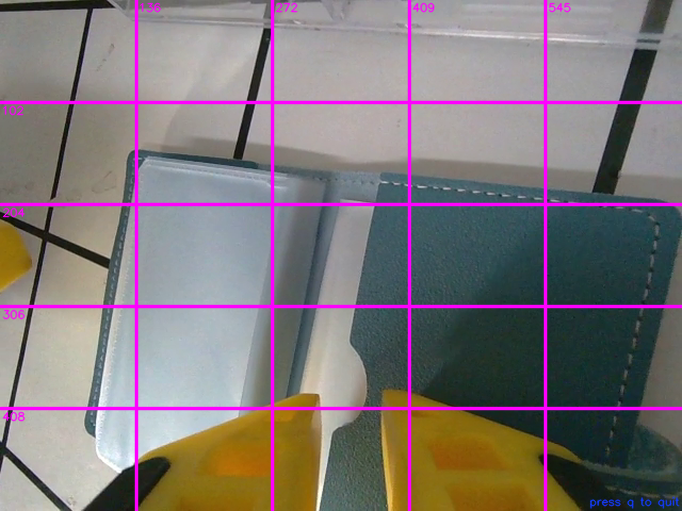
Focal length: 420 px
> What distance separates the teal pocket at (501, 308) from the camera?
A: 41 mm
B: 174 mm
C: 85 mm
C
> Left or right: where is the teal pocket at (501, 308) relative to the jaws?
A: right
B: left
A
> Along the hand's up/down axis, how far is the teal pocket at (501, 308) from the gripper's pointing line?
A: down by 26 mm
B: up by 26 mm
B
